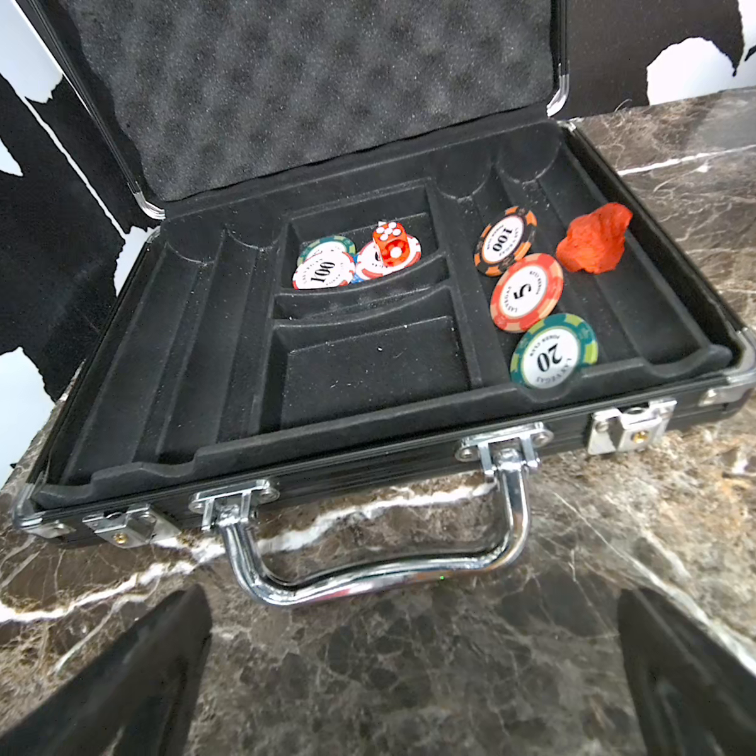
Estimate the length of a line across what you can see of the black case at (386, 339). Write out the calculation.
Physical size ≈ 30.3 cm
Edge pixels: (20, 527), (644, 208)
Size in the image = sqrt((644 - 20)^2 + (527 - 208)^2) = 701 px
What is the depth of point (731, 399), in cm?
15.1
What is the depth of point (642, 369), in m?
0.15
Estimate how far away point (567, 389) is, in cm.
15.0
